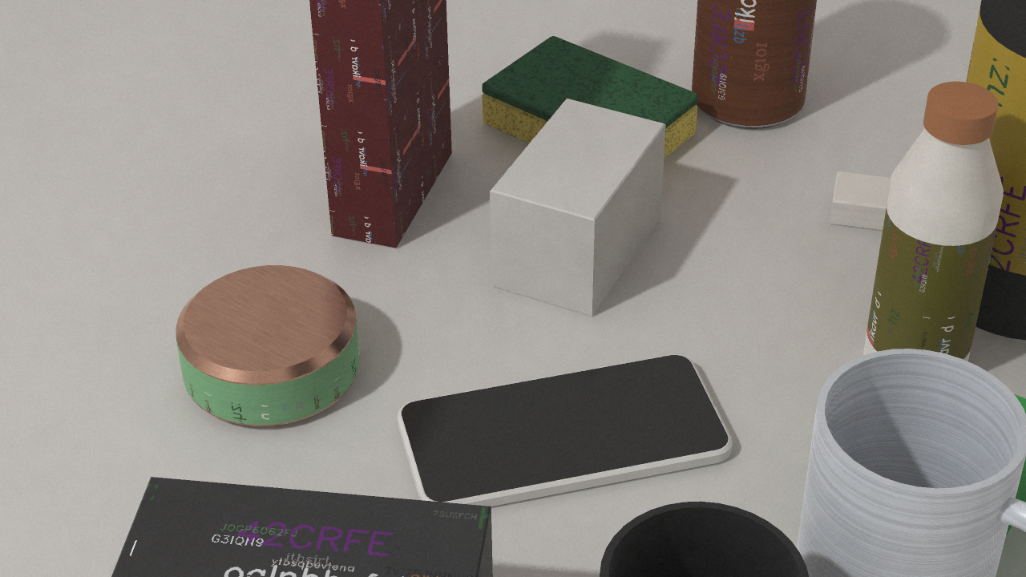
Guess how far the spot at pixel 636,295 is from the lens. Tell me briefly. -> Maybe 89.1 cm.
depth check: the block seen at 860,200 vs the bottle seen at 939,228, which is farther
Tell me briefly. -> The block.
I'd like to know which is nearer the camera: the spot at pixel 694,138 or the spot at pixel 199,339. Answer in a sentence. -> That would be the spot at pixel 199,339.
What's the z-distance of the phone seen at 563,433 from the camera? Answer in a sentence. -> It's 80.2 cm away.
